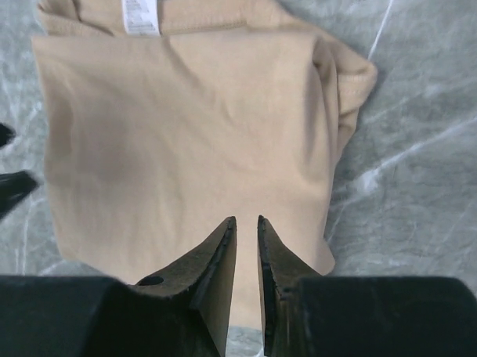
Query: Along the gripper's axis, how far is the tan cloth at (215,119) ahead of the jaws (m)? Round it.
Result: 0.08
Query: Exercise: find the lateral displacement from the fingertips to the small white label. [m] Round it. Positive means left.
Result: 0.08
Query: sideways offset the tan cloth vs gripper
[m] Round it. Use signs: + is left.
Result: 0.02
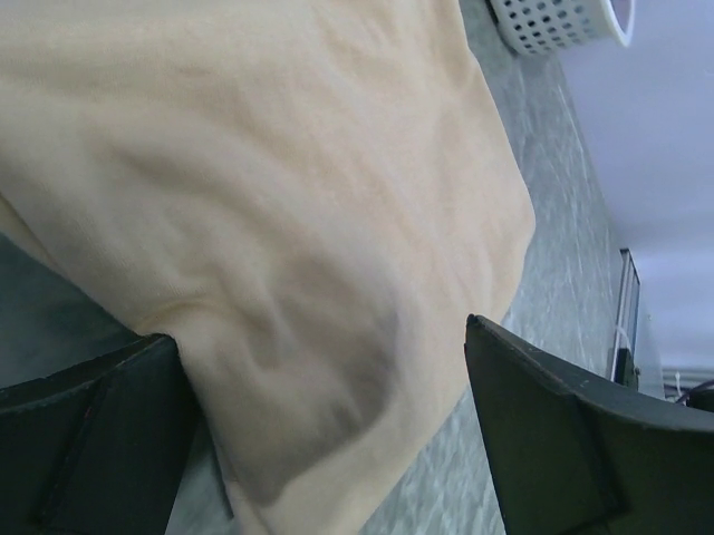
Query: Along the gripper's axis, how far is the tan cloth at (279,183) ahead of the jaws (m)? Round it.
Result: 0.03
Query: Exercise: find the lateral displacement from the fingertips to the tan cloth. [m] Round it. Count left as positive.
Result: 0.02
